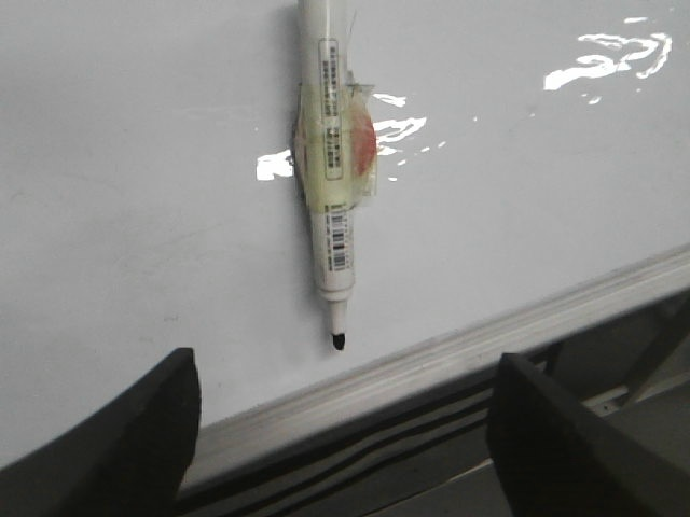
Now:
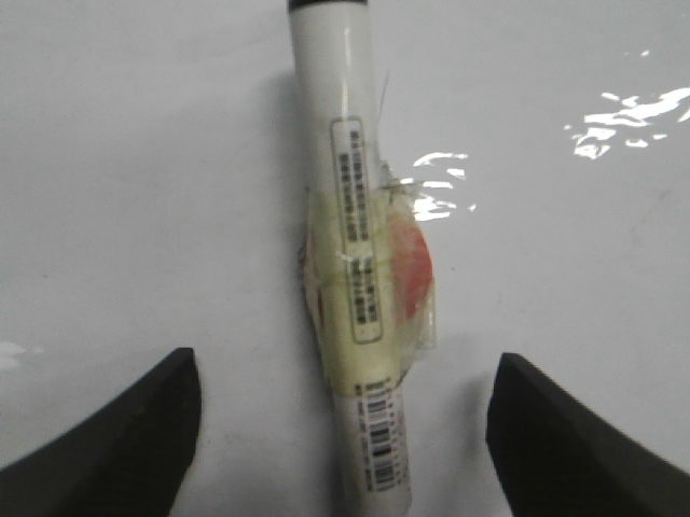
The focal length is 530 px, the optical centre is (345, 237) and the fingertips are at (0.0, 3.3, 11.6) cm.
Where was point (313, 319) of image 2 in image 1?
[299, 170]
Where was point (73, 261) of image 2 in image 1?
[143, 122]
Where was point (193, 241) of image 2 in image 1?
[222, 115]
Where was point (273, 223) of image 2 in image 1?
[276, 108]
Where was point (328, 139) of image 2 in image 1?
[316, 51]
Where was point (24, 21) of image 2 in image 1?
out of view
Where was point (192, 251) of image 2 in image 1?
[221, 121]
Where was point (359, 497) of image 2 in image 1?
[323, 274]
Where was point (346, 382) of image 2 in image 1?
[319, 204]
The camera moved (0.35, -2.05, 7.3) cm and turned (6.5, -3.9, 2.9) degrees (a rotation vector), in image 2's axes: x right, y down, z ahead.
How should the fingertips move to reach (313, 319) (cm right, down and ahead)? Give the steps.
Match in image 1: (299, 170)
Lens distortion: small
Corrected for the turn = (299, 170) rotated by (-6.5, 3.9, -2.9) degrees = (334, 232)
Parallax in y = 232 − 319 = -87 px
Pixels from centre = 232 − 237 = -5 px
Depth = (focal length × move down − pixels from centre × move ahead) / parallax = (530 × (-2.05) − (-5) × 7.3) / (-87) = (-1086.5 − (-36.5)) / (-87) = -1050 / (-87) = 12.1 cm
Right of the camera = (x − centre x) × depth / focal length = (313 − 345) × 12.1 / 530 = -0.7 cm
Down from the camera = (y − centre y) × depth / focal length = (319 − 237) × 12.1 / 530 = 1.9 cm
Offset = (right, down, depth) − fingertips = (-0.7, 1.9, 12.1) − (0.0, 3.3, 11.6) = (-0.7, -1.4, 0.5) cm
If I closed now, would that point be between the fingertips? maybe
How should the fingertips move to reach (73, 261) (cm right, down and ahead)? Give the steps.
Match in image 1: (143, 122)
Lens distortion: small
Corrected for the turn = (143, 122) rotated by (-6.5, 3.9, -2.9) degrees = (182, 195)
Parallax in x = 182 − 73 = 109 px
Pixels from centre = 182 − 345 = -163 px
Depth = (focal length × move right − pixels from centre × move ahead) / parallax = (530 × 0.35 − (-163) × 7.3) / 109 = (185.5 − (-1189.9)) / 109 = 1375.4 / 109 = 12.6 cm
Right of the camera = (x − centre x) × depth / focal length = (73 − 345) × 12.6 / 530 = -6.5 cm
Down from the camera = (y − centre y) × depth / focal length = (261 − 237) × 12.6 / 530 = 0.6 cm
Offset = (right, down, depth) − fingertips = (-6.5, 0.6, 12.6) − (0.0, 3.3, 11.6) = (-6.5, -2.7, 1.0) cm
If I closed now, would that point be between the fingertips? no
